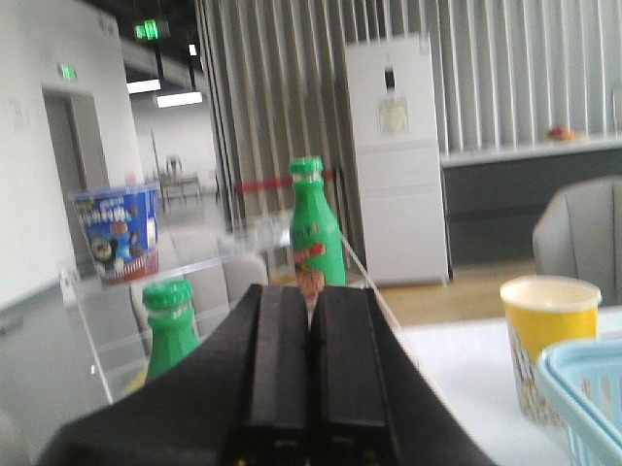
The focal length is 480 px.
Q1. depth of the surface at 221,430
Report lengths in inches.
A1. Around 2.5 inches.

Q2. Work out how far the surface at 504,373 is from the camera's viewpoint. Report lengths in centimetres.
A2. Around 78.6 centimetres.

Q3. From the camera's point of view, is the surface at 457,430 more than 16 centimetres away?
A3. No.

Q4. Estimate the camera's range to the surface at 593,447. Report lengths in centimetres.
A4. Around 34.2 centimetres.

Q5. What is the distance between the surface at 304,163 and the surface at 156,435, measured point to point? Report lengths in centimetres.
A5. Around 50.5 centimetres.

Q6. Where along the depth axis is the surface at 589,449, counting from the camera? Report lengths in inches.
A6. Around 13.7 inches.

